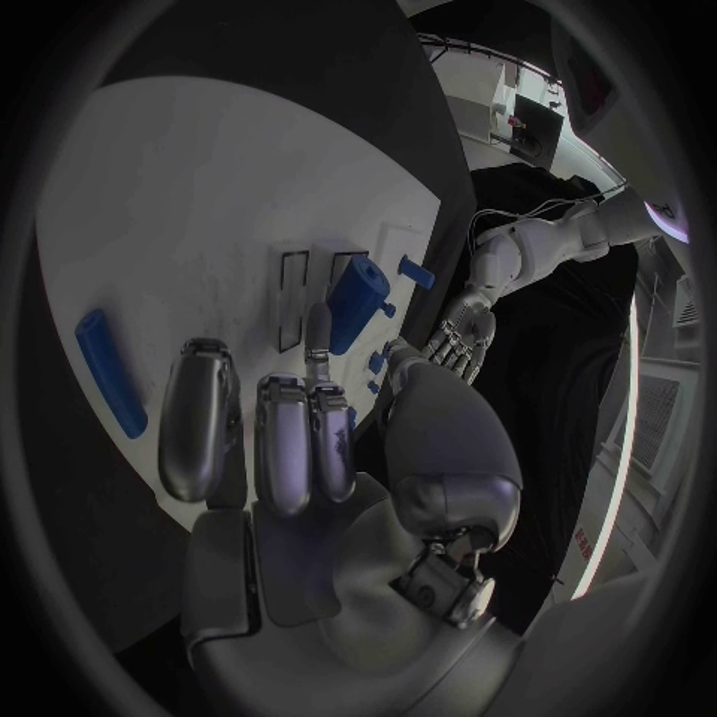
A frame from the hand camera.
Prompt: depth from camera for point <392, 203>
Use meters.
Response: 0.175 m

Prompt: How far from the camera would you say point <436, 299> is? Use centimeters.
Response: 55.6 cm

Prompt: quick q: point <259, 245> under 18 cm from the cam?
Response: yes

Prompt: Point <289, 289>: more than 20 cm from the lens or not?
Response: no

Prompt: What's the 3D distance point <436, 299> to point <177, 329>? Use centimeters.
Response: 59.7 cm

